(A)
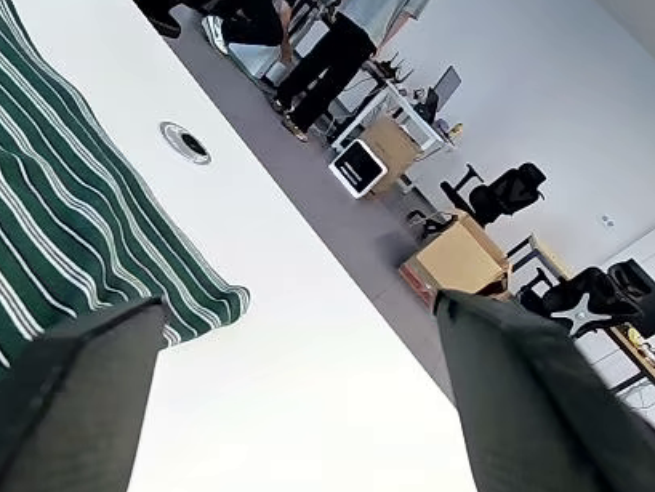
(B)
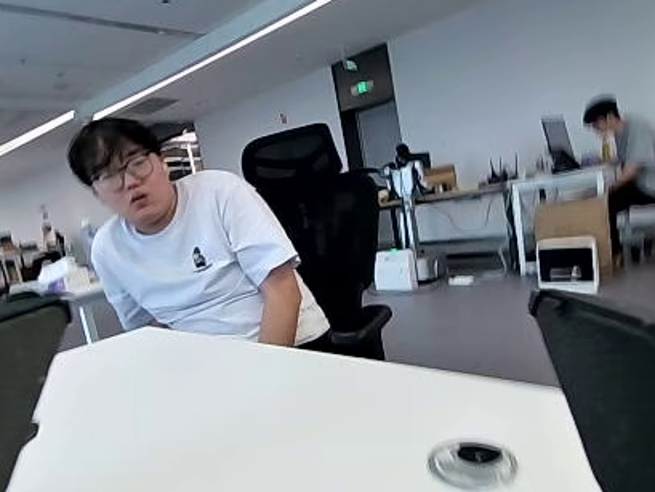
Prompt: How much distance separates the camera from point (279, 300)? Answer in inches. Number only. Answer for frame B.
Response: 40.6

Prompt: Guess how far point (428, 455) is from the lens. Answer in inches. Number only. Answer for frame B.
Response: 13.9

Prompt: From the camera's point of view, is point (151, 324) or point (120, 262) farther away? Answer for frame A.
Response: point (120, 262)

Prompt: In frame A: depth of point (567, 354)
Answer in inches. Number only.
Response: 2.6

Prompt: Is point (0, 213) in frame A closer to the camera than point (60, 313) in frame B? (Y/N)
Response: N

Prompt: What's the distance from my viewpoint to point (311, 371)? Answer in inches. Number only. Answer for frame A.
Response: 14.2

